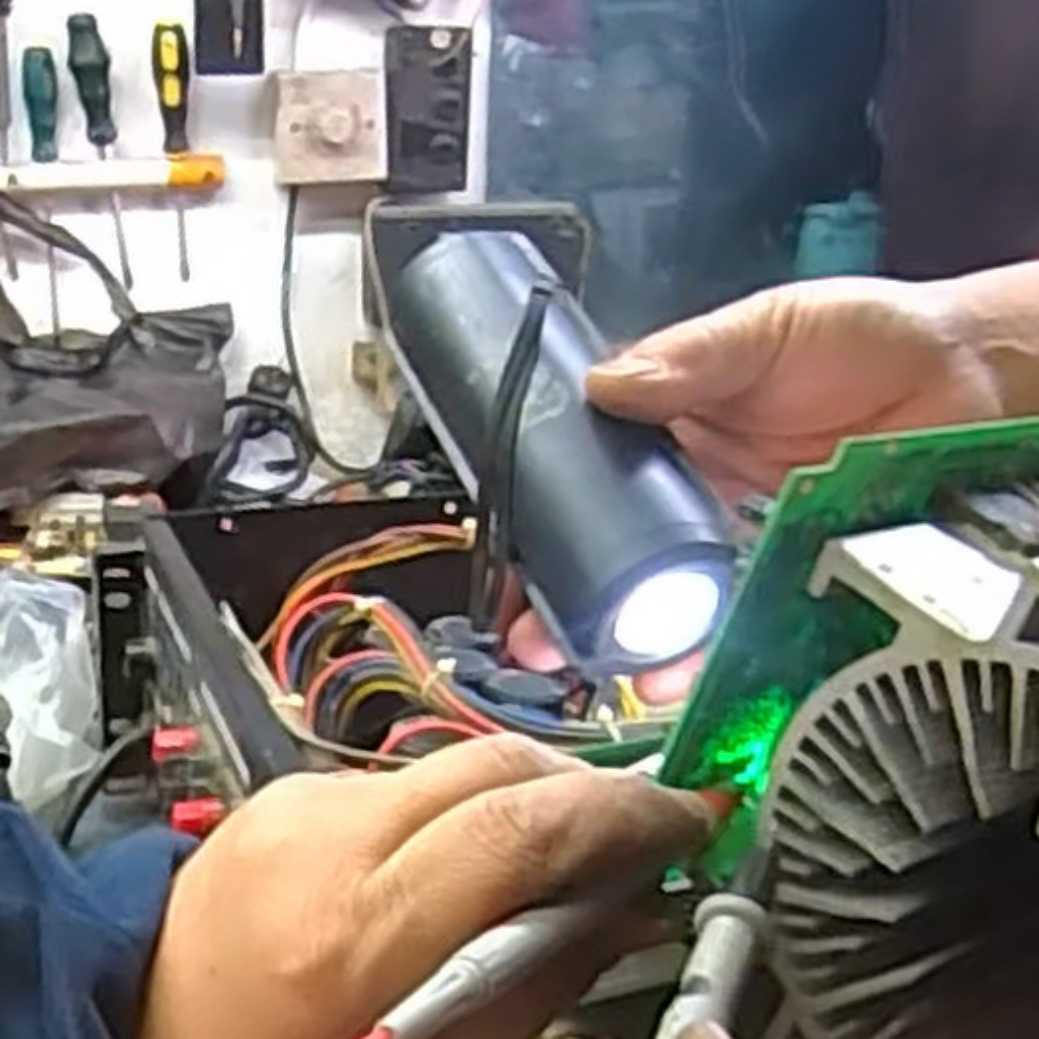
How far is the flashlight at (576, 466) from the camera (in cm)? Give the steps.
Endpoints: (427, 242), (688, 654)
Real span ≈ 14.2 cm
Span in pixels = √((688 − 427)² + (654 − 242)²) = 488 px
Focal length ≈ 1410 px
Depth = focal length × real span / span in pixels = 1410 × 14.2 / 488 = 41.0 cm
